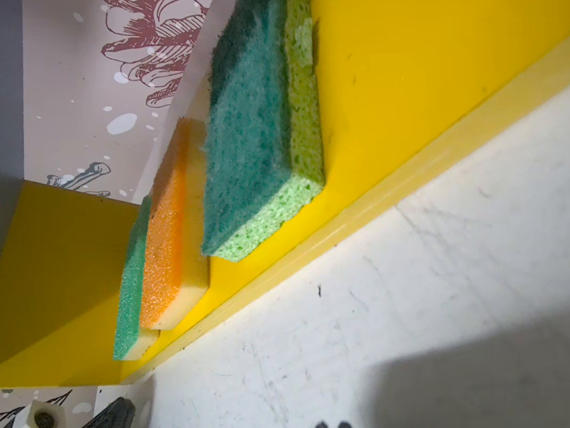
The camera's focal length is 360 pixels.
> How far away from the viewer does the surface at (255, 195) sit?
about 126 mm
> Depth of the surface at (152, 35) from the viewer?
about 512 mm
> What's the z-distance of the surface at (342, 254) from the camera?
about 125 mm
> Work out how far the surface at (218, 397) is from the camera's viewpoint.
about 196 mm
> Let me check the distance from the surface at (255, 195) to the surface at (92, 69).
about 532 mm
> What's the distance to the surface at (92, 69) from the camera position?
about 558 mm
